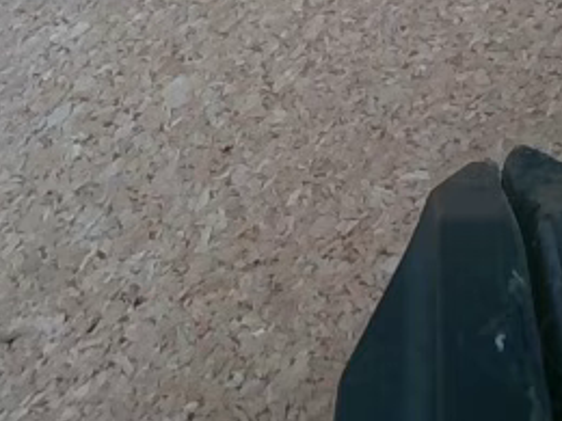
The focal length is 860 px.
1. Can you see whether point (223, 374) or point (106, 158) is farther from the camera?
Point (106, 158).
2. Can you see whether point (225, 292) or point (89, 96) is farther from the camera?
Point (89, 96).
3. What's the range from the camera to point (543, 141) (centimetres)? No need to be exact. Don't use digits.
Eleven centimetres.
